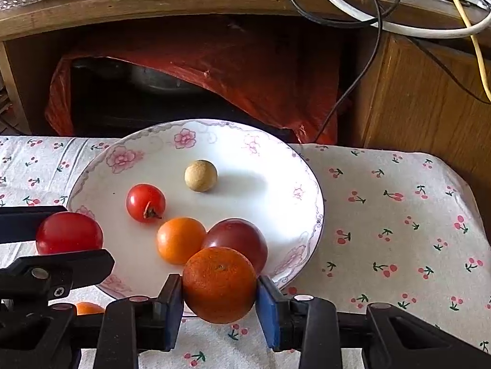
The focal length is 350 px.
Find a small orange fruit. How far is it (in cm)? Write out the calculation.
Pixel: (181, 240)
Edge pixels: (160, 256), (198, 221)
Size in the image = √((198 − 160)² + (256 − 221)²) = 52 px
Actual size ≈ 3.4 cm
Distance = focal length × actual size / size in the image = 350 × 3.4 / 52 = 22.9 cm
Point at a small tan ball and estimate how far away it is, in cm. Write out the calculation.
Pixel: (201, 175)
Edge pixels: (184, 176), (217, 176)
Size in the image = 217 − 184 = 33 px
Actual size ≈ 2.6 cm
Distance = focal length × actual size / size in the image = 350 × 2.6 / 33 = 27.6 cm
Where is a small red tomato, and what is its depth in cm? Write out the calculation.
Pixel: (146, 201)
Edge pixels: (125, 203), (165, 203)
Size in the image = 165 − 125 = 40 px
Actual size ≈ 3.0 cm
Distance = focal length × actual size / size in the image = 350 × 3.0 / 40 = 26.2 cm
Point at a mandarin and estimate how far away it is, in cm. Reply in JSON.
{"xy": [220, 284], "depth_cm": 13.2}
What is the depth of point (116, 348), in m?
0.069
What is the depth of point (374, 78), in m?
0.300
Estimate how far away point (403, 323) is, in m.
0.074
